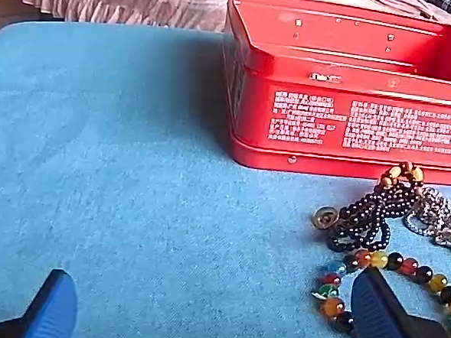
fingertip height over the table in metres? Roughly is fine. 0.04 metres
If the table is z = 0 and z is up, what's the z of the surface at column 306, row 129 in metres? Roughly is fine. 0.03 metres
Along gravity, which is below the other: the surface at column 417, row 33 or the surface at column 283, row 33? the surface at column 283, row 33
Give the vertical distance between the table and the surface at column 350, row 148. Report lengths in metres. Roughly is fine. 0.02 metres
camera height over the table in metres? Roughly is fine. 0.13 metres
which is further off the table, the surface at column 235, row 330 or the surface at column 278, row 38 the surface at column 278, row 38
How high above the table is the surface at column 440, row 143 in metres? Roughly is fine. 0.03 metres
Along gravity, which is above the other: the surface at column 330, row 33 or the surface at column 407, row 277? the surface at column 330, row 33
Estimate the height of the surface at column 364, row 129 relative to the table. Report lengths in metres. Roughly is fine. 0.03 metres
